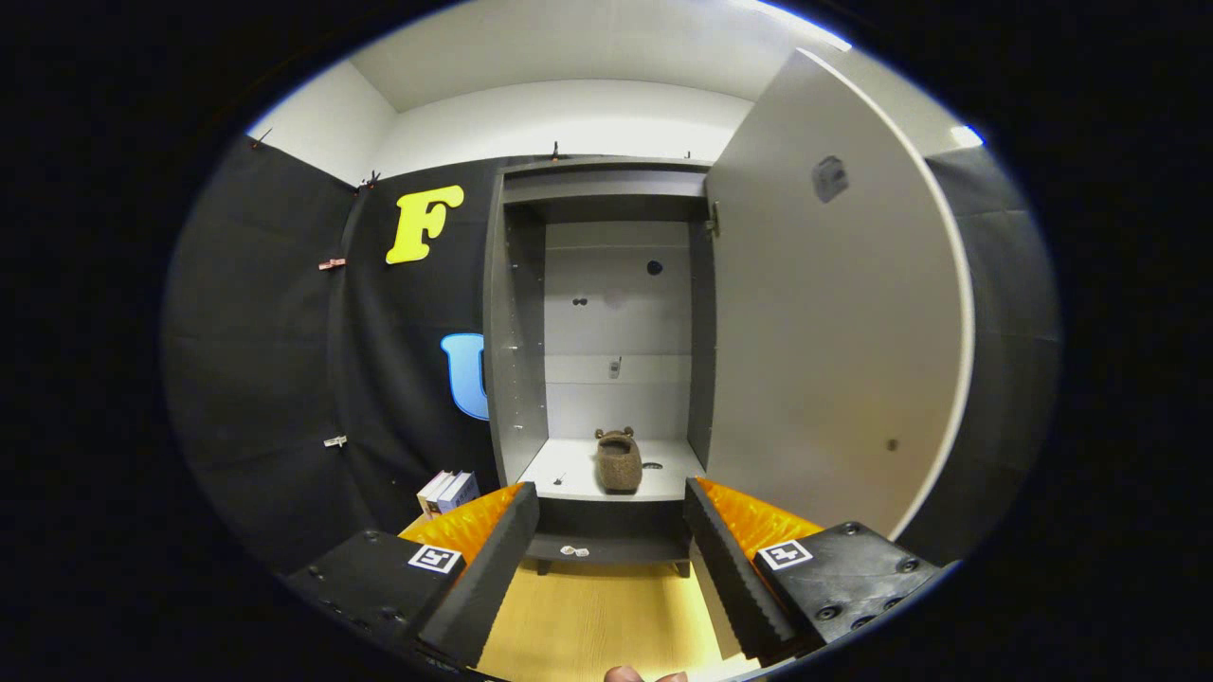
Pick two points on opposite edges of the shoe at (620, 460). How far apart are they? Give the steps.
Real size ~ 8.0 cm
Edges: (594, 463), (641, 459)
Size in pixels = sqrt((641 - 594)**2 + (463 - 459)**2) = 47 px
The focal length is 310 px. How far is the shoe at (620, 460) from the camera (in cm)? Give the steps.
Depth = focal length * real size / size in pixels = 310 * 8.0 / 47 = 52.8 cm
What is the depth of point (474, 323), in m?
0.831
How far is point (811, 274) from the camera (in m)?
0.203
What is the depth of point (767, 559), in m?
0.062
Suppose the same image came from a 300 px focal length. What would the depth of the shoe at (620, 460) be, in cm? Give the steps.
Depth = focal length * real size / size in pixels = 300 * 8.0 / 47 = 51.1 cm
